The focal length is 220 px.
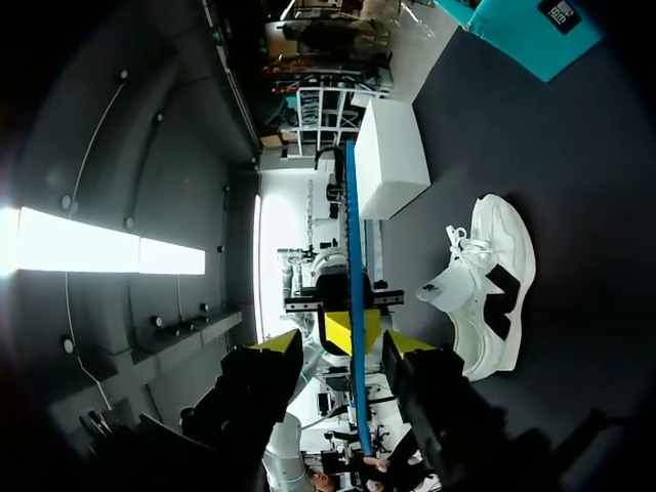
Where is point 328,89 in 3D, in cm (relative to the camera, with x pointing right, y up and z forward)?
(-22.4, 248.8, 260.8)

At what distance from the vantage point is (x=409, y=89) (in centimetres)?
200.9

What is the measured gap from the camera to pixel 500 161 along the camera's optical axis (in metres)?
0.268

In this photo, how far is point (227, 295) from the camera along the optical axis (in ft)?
14.664

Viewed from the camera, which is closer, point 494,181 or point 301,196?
point 494,181

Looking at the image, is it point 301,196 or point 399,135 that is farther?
point 301,196

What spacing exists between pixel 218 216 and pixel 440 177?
4849 millimetres

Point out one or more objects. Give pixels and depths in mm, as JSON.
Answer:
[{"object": "insole", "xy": [448, 289], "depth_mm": 250}]

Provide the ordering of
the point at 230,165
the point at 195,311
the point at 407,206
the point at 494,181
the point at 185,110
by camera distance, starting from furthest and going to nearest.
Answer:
the point at 230,165, the point at 195,311, the point at 185,110, the point at 407,206, the point at 494,181

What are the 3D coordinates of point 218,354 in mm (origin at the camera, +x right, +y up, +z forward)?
(-2657, -2178, 3679)

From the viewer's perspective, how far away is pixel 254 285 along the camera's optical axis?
454.3 cm

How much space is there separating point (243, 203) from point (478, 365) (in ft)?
17.262

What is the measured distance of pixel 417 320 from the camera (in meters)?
0.617

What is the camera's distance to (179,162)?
254.5 centimetres

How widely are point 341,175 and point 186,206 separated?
282.7 centimetres

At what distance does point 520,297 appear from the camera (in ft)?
0.738

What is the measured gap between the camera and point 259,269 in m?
4.620

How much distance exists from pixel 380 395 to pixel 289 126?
5.308m
